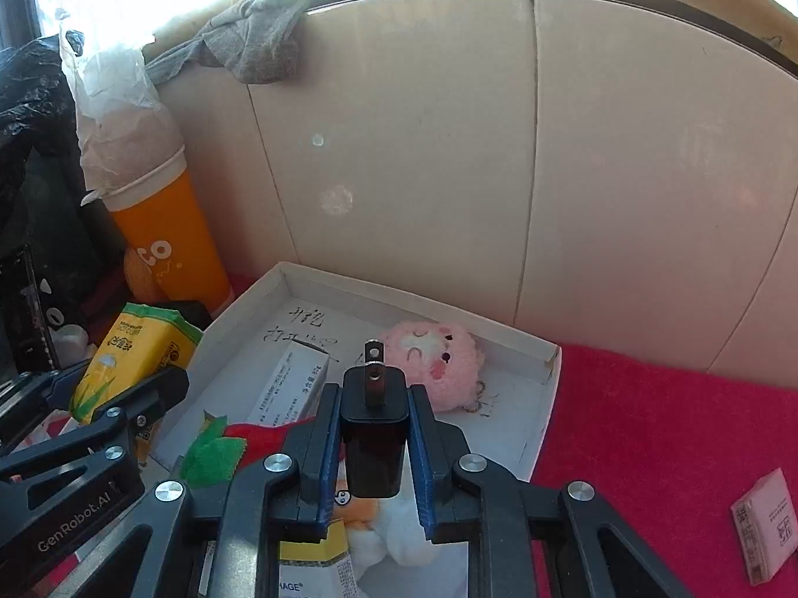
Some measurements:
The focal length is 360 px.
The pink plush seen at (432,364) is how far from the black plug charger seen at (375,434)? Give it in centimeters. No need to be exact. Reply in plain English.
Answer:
Straight-line distance, the black plug charger seen at (375,434) to the pink plush seen at (432,364): 13 centimeters.
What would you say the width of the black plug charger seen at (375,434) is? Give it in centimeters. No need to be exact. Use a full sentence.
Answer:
Edge to edge, the black plug charger seen at (375,434) spans 2 centimeters.
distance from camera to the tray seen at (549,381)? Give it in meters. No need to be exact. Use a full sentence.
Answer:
The z-distance from the camera to the tray seen at (549,381) is 0.21 meters.
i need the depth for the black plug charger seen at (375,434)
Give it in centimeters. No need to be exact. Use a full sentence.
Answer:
Looking through the camera, the black plug charger seen at (375,434) is about 10 centimeters away.
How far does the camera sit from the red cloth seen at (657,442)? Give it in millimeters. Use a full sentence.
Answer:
Seen from the camera, the red cloth seen at (657,442) lies at a depth of 185 millimeters.
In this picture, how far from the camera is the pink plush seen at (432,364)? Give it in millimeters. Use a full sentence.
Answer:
Measured from the camera, the pink plush seen at (432,364) is 221 millimeters away.
